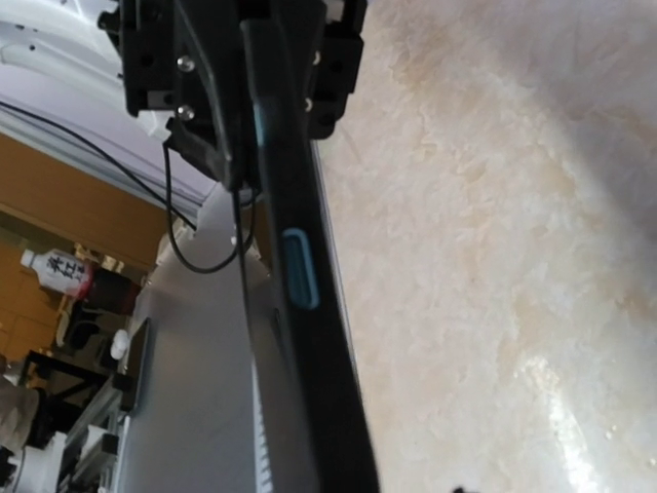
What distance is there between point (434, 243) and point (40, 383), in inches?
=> Estimated: 152.5 inches.
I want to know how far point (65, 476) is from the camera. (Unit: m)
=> About 0.839 metres from the camera.
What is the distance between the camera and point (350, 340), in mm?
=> That's 377 millimetres.
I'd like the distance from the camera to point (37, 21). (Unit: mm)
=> I'd say 323 millimetres.
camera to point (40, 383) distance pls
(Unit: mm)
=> It's 3438 millimetres away.
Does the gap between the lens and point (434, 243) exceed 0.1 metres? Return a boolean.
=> true
